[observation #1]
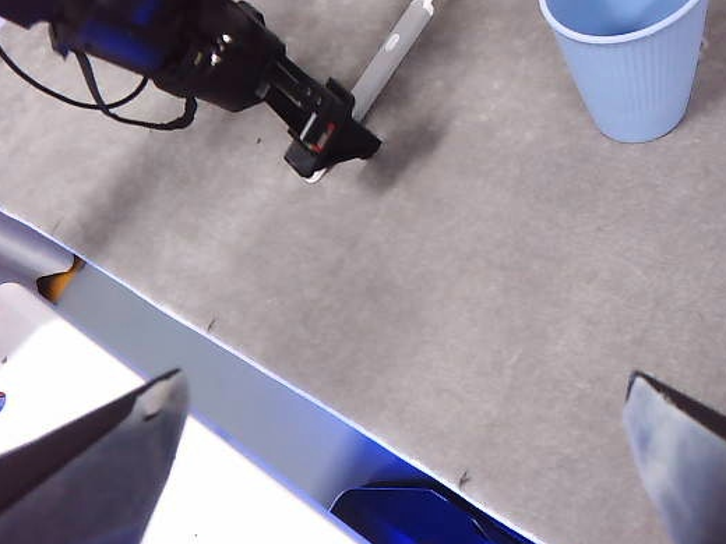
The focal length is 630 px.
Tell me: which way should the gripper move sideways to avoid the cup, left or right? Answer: left
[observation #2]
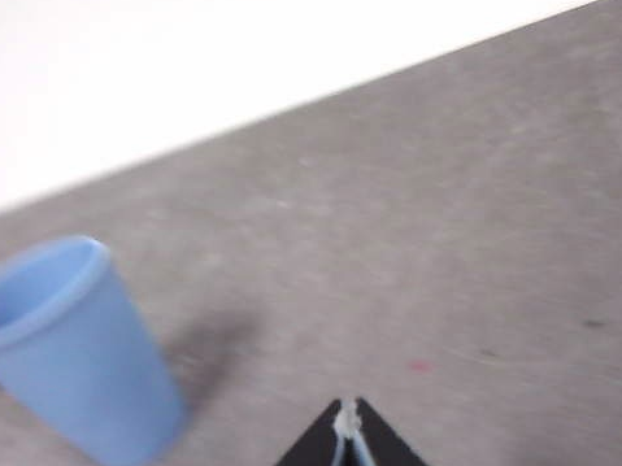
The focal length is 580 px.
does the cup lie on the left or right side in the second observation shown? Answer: left
